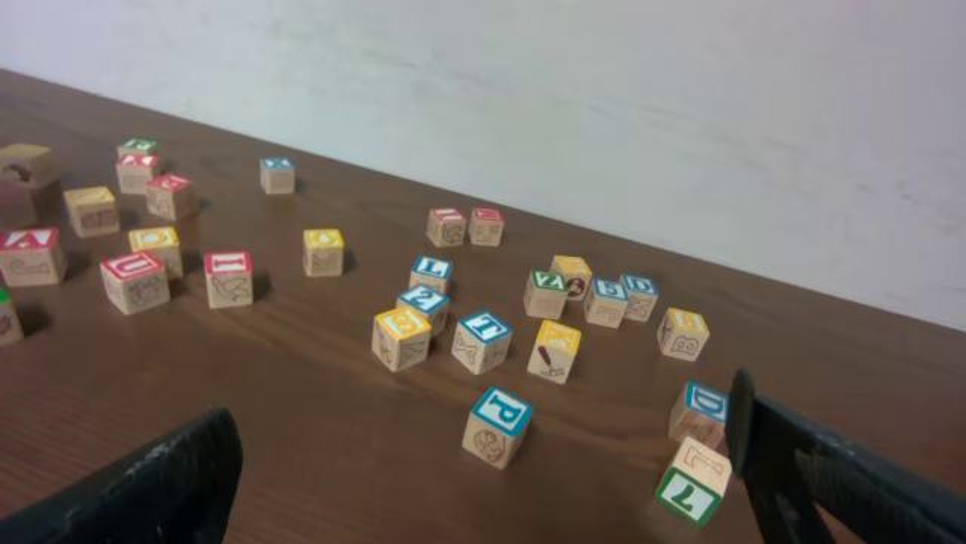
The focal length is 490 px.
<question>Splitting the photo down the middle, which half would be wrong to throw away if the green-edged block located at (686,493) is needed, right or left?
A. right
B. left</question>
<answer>A</answer>
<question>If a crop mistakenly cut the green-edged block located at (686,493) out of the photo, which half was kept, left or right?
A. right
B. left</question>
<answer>B</answer>
